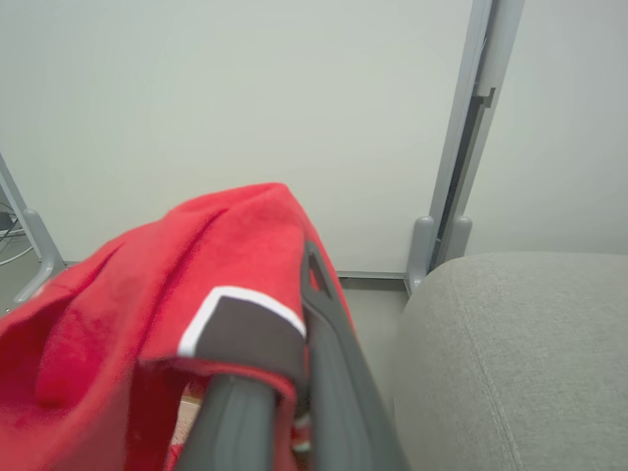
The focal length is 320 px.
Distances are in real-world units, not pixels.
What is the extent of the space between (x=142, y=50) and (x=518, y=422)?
2.356ft

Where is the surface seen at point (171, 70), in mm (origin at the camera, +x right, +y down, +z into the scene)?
(-257, -298, 553)

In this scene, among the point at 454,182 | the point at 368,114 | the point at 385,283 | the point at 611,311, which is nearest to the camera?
the point at 611,311

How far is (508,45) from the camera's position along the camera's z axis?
0.514m

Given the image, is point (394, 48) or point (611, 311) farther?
point (394, 48)

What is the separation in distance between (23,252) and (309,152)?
41.06 inches

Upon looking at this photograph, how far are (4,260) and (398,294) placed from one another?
1226 mm

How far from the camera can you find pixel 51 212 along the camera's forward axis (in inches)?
29.01

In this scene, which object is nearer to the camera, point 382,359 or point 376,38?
point 376,38

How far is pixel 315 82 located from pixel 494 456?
55.5 cm

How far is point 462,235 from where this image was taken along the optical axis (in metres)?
0.716

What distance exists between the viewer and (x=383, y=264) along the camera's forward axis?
78.0 cm

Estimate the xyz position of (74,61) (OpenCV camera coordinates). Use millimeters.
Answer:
(-442, -322, 547)

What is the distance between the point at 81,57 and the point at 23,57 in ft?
0.395

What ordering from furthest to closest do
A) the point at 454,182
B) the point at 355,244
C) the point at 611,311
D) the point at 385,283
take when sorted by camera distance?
the point at 385,283
the point at 355,244
the point at 454,182
the point at 611,311

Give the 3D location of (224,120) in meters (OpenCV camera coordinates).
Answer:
(-0.171, -0.221, 0.600)

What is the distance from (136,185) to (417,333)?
0.638m

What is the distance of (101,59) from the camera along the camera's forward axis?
54.4 cm

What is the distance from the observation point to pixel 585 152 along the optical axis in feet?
1.977

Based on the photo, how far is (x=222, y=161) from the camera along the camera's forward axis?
0.646 meters

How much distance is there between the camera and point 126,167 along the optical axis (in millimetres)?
662

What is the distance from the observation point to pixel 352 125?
59.8 centimetres

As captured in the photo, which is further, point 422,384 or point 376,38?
point 376,38
